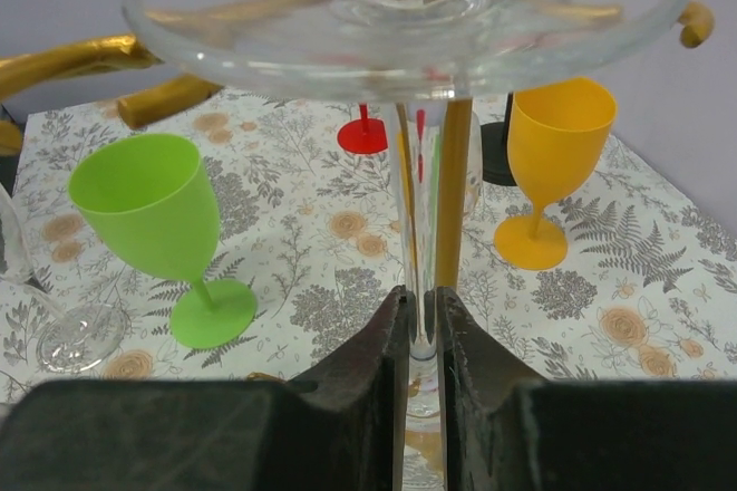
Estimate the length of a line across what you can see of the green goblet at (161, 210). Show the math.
Physical size ≈ 18.2 cm
Edges: (111, 144), (247, 325)
Apparent size = √((247 - 111)² + (325 - 144)²) = 226 px
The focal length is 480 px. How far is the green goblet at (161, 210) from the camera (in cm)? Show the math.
Distance = focal length · physical size / apparent size = 480 · 18.2 / 226 = 38.7 cm
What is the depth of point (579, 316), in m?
0.438
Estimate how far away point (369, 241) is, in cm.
49.8
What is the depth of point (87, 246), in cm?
49.1
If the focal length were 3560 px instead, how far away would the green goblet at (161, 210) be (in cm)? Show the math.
Distance = focal length · physical size / apparent size = 3560 · 18.2 / 226 = 286.7 cm
